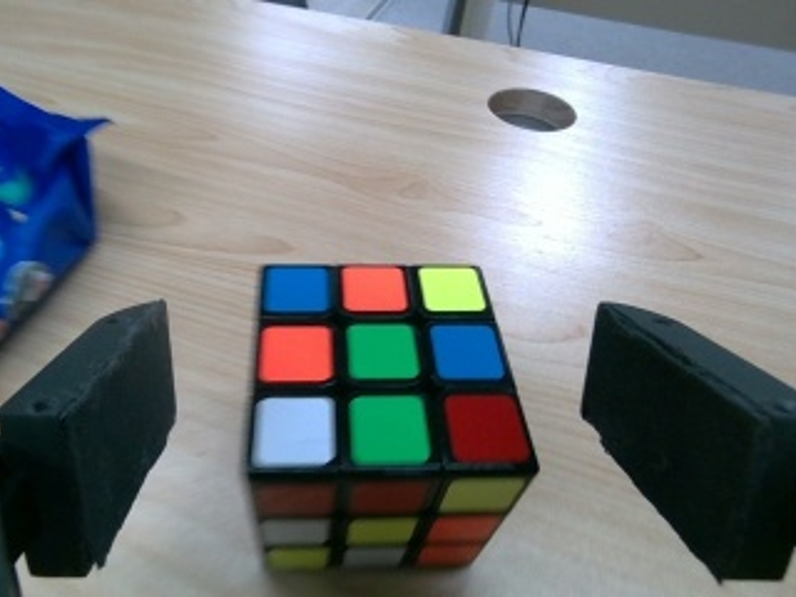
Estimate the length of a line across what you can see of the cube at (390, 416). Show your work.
True span ≈ 4.6 cm
Edge pixels: (249, 416), (523, 416)
Apparent span = 523 - 249 = 274 px
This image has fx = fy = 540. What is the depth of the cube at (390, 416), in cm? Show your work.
Depth = focal length · true span / apparent span = 540 · 4.6 / 274 = 9.1 cm
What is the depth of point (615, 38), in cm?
130.5
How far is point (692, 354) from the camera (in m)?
0.07
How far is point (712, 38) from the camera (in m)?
1.25
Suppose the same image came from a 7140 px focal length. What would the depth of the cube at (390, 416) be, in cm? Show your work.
Depth = focal length · true span / apparent span = 7140 · 4.6 / 274 = 119.9 cm
